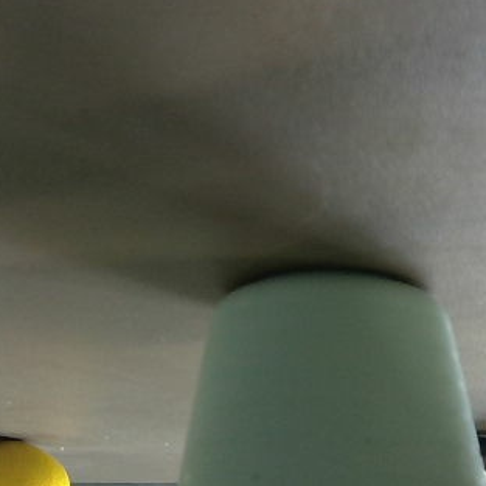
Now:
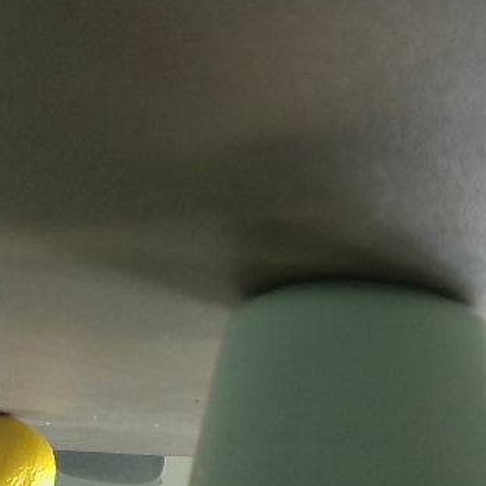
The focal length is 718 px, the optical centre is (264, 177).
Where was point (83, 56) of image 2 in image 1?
[69, 84]
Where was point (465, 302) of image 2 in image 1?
[418, 285]
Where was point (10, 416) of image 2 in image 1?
[25, 442]
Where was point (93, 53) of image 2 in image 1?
[77, 81]
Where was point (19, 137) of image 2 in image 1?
[23, 153]
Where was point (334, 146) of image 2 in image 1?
[274, 146]
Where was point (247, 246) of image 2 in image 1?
[221, 241]
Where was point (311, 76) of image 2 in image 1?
[244, 90]
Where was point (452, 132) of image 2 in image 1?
[363, 130]
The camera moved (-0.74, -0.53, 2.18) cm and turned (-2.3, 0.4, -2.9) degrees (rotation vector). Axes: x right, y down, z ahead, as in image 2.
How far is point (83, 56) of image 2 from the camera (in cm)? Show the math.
Match in image 1: (69, 84)
Lens distortion: small
Corrected for the turn = (69, 84) rotated by (2.3, -0.4, 2.9) degrees = (68, 44)
Parallax in x = 68 - 83 = -15 px
Pixels from centre = 68 - 264 = -196 px
Depth = (focal length * move right - pixels from centre * move ahead) / parallax = (718 * (-0.74) - (-196) * 2.18) / (-15) = (-531.32 - (-427.28)) / (-15) = -104.04 / (-15) = 6.9 cm
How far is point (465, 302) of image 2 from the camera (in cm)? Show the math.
Match in image 1: (418, 285)
Lens distortion: small
Corrected for the turn = (418, 285) rotated by (2.3, -0.4, 2.9) degrees = (407, 263)
Parallax in x = 407 - 465 = -58 px
Pixels from centre = 407 - 264 = 143 px
Depth = (focal length * move right - pixels from centre * move ahead) / parallax = (718 * (-0.74) - 143 * 2.18) / (-58) = (-531.32 - 311.74) / (-58) = -843.06 / (-58) = 14.5 cm
